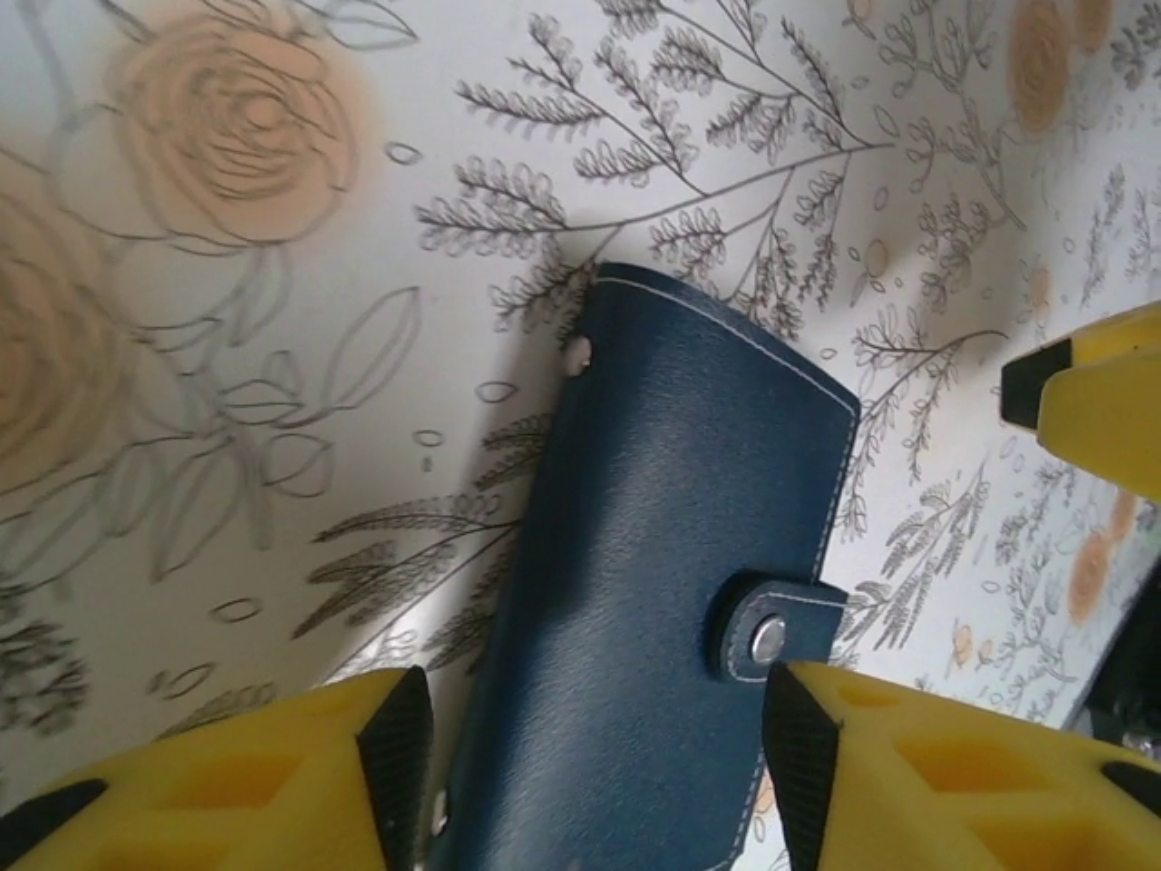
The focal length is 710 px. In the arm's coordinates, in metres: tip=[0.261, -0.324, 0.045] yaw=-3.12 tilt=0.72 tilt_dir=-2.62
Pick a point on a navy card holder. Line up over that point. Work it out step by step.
Navy card holder: pixel (672, 545)
Spot straight below the gripper: (535, 654)
Error right in the picture ≈ 0.026 m
Error up in the picture ≈ 0.012 m
Picture right, in the arm's axes = (cos(yaw), sin(yaw)) = (cos(-3.12), sin(-3.12)) = (-1.000, -0.022)
Picture up, in the arm's axes = (-sin(yaw), cos(yaw)) = (0.022, -1.000)
Move = error right · picture right + error up · picture up = 0.026 · (-1.000, -0.022) + 0.012 · (0.022, -1.000) = (-0.026, -0.013) m
Goal = tip + move = (0.261, -0.324) + (-0.026, -0.013) = (0.235, -0.337) m
Length of the move = √((-0.026)² + (-0.013)²) = 0.029 m
Lined up before moving (within 0.02 m)? 0.029 ≥ 0.02, so no
